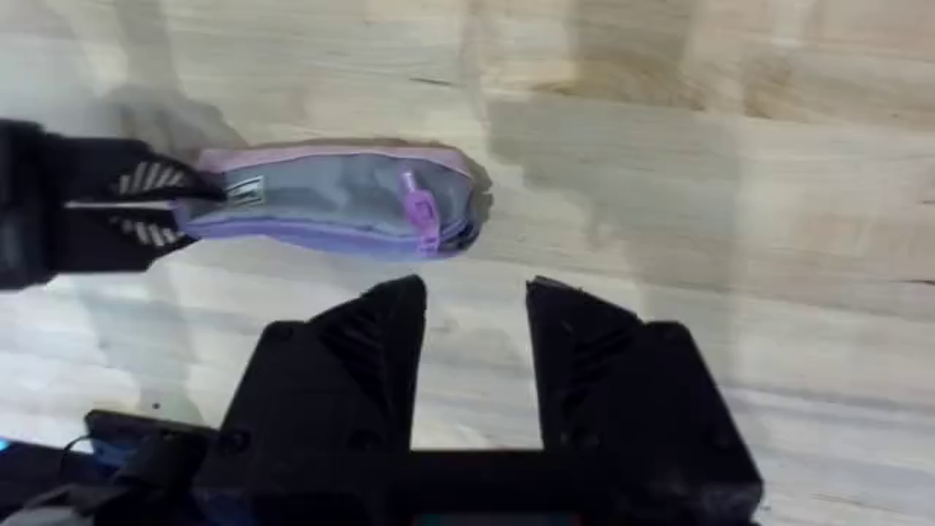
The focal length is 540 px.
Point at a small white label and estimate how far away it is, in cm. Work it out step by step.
Position in the image: (244, 195)
Opposite edges: (227, 194), (263, 190)
Size in pixels = sqrt((263 - 227)^2 + (194 - 190)^2) = 36 px
Physical size: about 2.6 cm
Depth = focal length * physical size / size in pixels = 540 * 2.6 / 36 = 39.0 cm
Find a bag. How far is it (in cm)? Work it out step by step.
Position in the image: (371, 199)
Opposite edges: (227, 200), (477, 203)
Size in pixels = sqrt((477 - 227)^2 + (203 - 200)^2) = 250 px
Physical size: about 17.3 cm
Depth = focal length * physical size / size in pixels = 540 * 17.3 / 250 = 37.4 cm
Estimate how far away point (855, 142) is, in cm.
35.9
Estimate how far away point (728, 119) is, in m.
0.364
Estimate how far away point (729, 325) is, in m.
0.430
